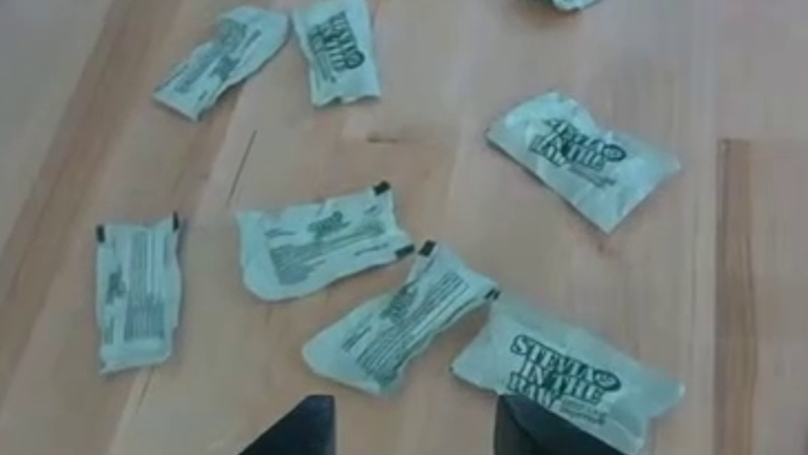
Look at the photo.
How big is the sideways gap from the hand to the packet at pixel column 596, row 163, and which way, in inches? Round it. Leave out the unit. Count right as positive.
3
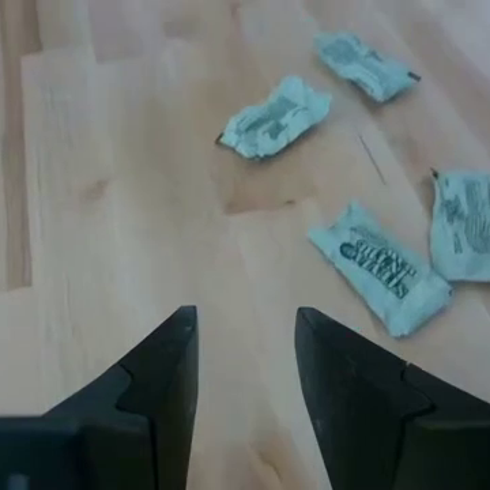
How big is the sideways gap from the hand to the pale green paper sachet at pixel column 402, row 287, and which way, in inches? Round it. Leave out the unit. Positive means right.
3
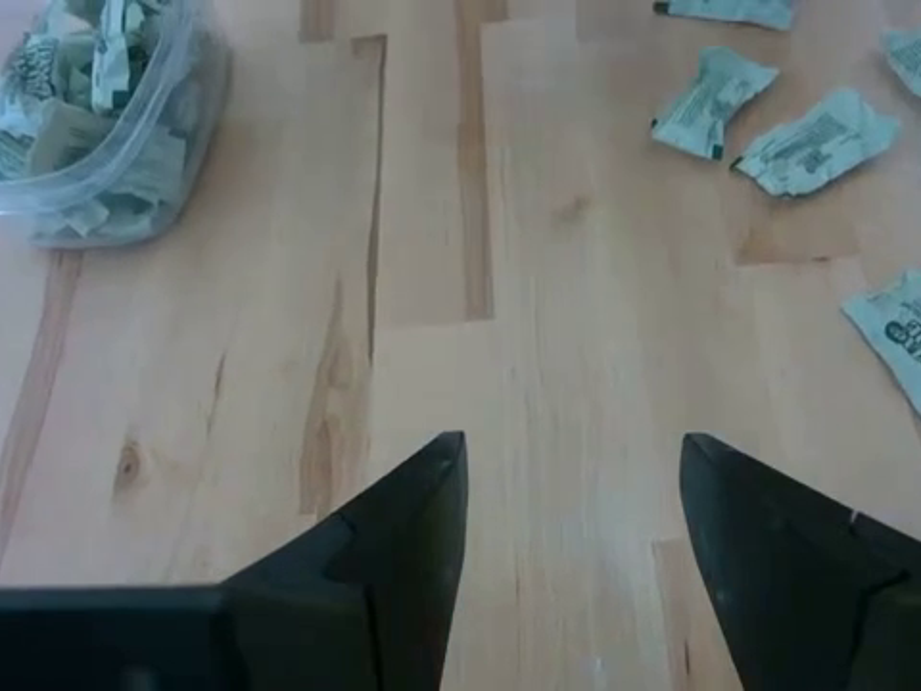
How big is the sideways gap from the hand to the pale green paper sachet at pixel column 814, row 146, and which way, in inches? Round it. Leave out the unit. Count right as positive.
4
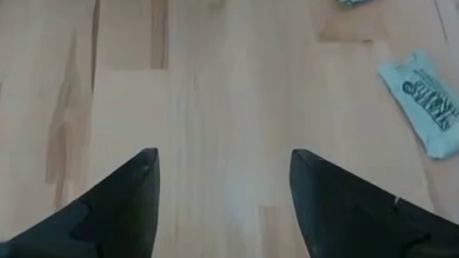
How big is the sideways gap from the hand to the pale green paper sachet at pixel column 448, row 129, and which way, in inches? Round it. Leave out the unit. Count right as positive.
5
